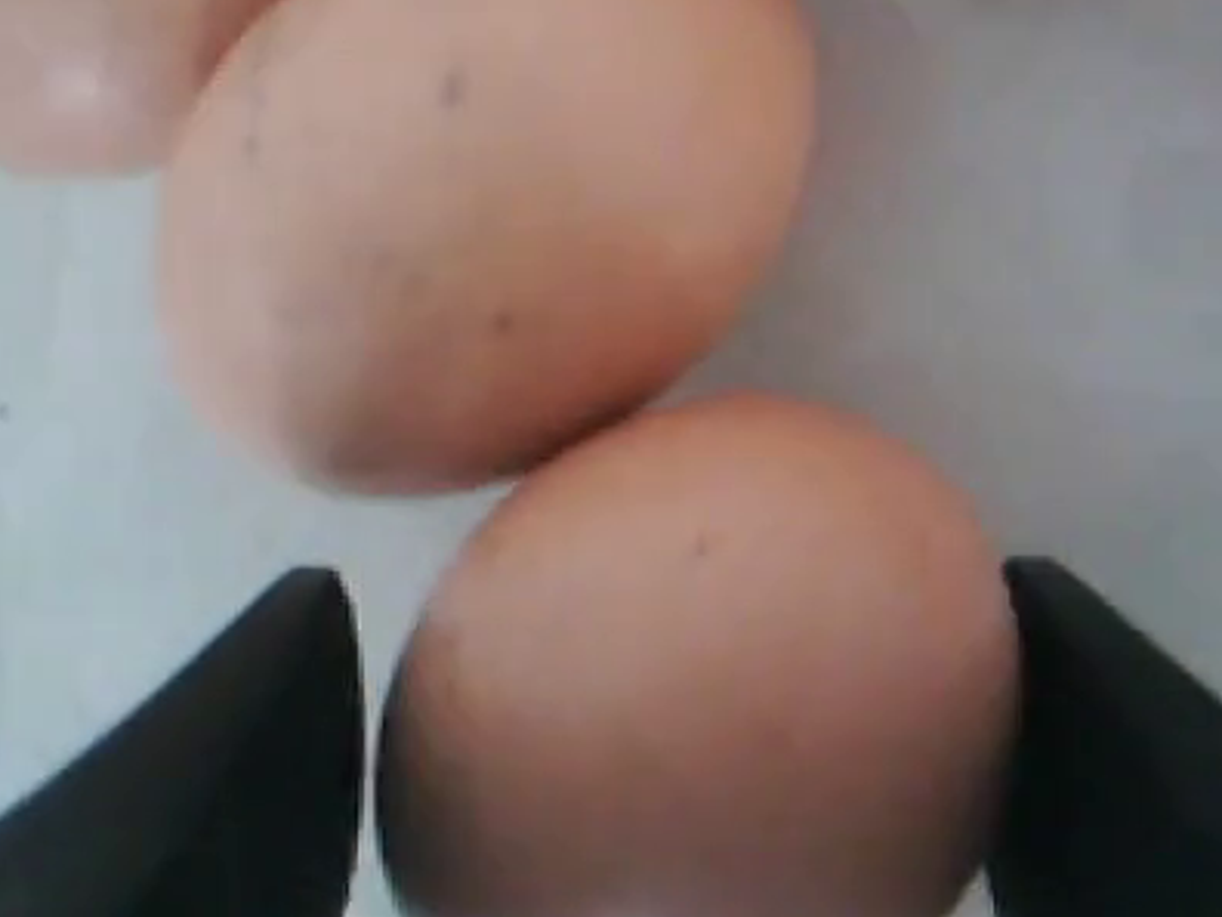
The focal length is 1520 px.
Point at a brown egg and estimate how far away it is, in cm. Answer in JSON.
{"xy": [702, 705], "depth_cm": 9.2}
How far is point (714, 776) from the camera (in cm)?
9.1
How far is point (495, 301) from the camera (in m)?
0.105
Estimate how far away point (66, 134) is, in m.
0.125
